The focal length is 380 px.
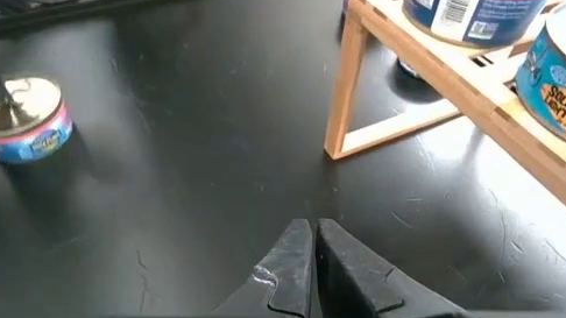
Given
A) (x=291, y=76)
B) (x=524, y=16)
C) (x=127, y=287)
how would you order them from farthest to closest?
(x=291, y=76)
(x=127, y=287)
(x=524, y=16)

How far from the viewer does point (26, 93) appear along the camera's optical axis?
36.6cm

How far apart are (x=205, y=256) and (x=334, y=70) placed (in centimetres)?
29.1

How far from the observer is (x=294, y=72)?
1.572 feet

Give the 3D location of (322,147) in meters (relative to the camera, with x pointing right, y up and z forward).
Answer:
(0.041, 0.012, 0.400)

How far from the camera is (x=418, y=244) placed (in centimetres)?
32.9

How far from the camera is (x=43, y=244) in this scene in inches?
12.33

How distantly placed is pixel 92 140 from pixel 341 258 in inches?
14.90

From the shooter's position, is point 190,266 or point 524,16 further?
point 190,266

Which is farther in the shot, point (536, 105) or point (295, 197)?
point (295, 197)

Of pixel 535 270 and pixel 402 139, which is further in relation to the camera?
pixel 402 139

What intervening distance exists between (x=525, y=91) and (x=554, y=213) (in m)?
0.235

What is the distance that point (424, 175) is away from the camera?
15.01 inches

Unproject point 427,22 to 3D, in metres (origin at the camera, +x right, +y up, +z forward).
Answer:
(0.086, 0.081, 0.226)

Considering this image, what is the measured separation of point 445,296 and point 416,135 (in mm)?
181

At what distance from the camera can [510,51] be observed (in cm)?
22.7

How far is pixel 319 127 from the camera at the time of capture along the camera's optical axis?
1.371ft

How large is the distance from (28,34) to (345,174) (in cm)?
46.7

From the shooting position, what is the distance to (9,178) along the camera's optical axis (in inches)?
13.96

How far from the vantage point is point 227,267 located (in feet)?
1.009

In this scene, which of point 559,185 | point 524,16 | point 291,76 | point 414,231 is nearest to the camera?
point 559,185

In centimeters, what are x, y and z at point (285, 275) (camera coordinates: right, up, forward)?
(0.1, -2.2, 7.0)

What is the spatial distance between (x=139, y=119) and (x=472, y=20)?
0.333m
